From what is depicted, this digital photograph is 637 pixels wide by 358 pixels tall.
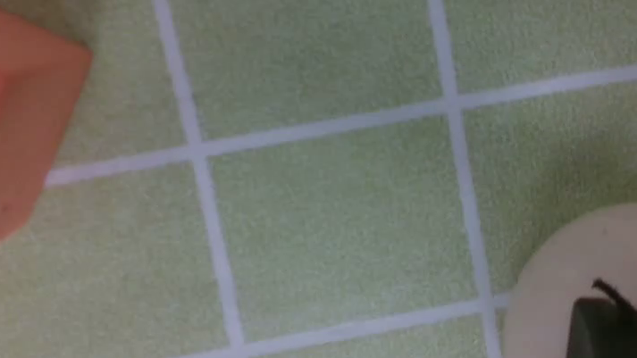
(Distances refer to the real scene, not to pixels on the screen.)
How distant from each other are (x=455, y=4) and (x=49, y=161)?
0.251 ft

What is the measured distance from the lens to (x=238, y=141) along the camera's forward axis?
0.147m

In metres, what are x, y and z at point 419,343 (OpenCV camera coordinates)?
(0.019, 0.032, 0.155)

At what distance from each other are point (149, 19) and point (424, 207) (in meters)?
0.059

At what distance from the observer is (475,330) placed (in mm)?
154

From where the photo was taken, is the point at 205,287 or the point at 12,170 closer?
the point at 12,170

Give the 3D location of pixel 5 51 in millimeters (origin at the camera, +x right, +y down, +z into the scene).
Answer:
(-45, -19, 121)

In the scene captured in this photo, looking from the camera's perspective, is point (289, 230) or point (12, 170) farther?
point (289, 230)

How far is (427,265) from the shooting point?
0.496 feet

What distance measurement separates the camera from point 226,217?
0.493 ft

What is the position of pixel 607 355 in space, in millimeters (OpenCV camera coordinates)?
(35, 21, 96)

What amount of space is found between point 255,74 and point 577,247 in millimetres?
64

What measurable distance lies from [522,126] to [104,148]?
0.075m

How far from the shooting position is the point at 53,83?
0.426 feet

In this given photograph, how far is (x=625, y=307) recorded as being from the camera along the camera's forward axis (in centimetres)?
10.9

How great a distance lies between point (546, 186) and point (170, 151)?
0.226 ft

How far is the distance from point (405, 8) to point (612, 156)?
47 millimetres

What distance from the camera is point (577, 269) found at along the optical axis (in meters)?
0.132

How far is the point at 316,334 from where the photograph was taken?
15.5 centimetres

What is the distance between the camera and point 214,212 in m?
0.150

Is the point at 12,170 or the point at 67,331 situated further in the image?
the point at 67,331
